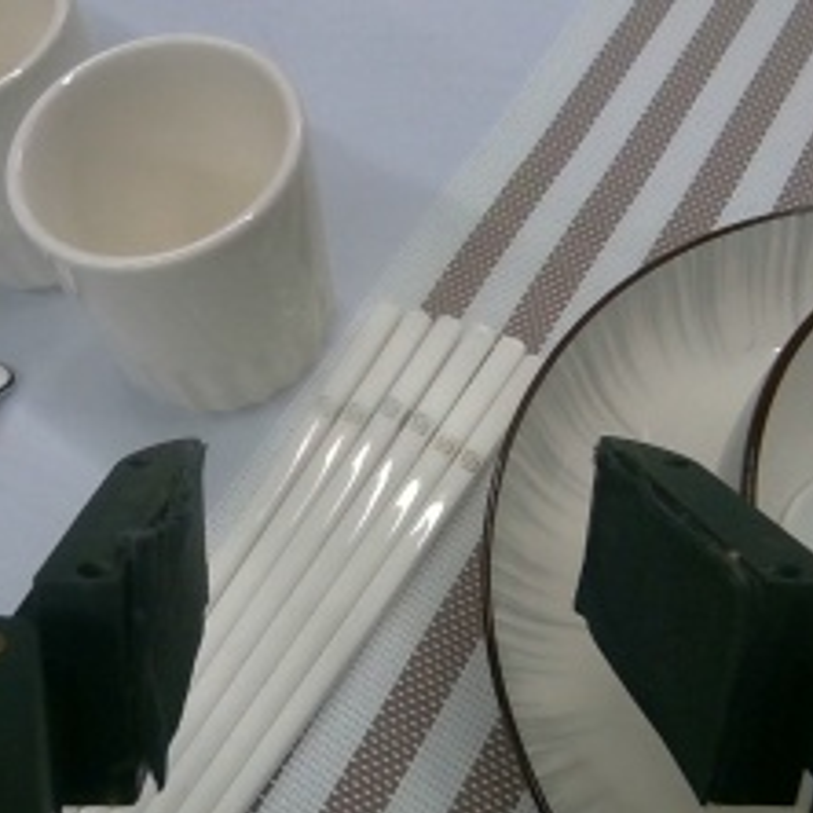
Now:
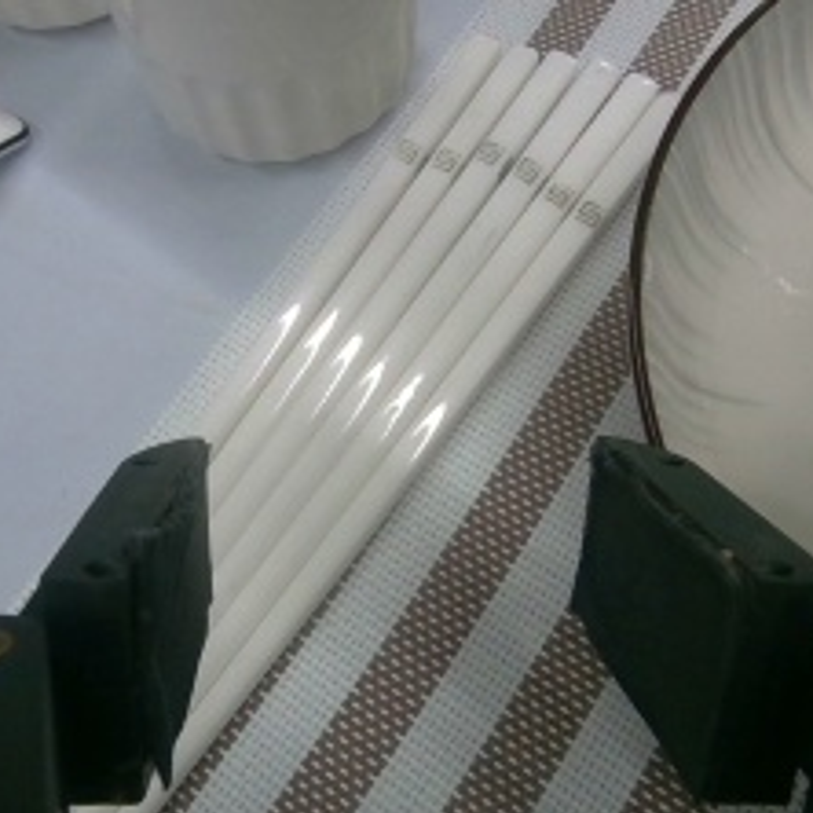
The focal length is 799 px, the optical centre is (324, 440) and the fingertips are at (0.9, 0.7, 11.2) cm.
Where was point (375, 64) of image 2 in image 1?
[292, 330]
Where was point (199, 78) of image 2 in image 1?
[145, 342]
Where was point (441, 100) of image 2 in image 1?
[352, 357]
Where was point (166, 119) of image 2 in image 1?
[125, 371]
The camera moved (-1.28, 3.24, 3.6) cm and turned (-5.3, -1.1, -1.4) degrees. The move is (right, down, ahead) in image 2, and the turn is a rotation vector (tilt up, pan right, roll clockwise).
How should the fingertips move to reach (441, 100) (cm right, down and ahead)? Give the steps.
Same point in image 1: (352, 357)
Lens distortion: small
Corrected for the turn = (352, 357) rotated by (5.3, 1.1, 1.4) degrees = (371, 282)
Parallax in y = 282 - 100 = 182 px
Pixels from centre = 282 - 440 = -158 px
Depth = (focal length * move down - pixels from centre * move ahead) / parallax = (799 * 3.24 - (-158) * 3.6) / 182 = (2588.76 - (-568.8)) / 182 = 3157.56 / 182 = 17.3 cm
Right of the camera = (x - centre x) * depth / focal length = (441 - 324) * 17.3 / 799 = 2.5 cm
Down from the camera = (y - centre y) * depth / focal length = (100 - 440) * 17.3 / 799 = -7.4 cm
From the fingertips = (right, down, depth) - fingertips = (2.5, -7.4, 17.3) - (0.9, 0.7, 11.2) = (1.6, -8.1, 6.1) cm
Between the fingers? no
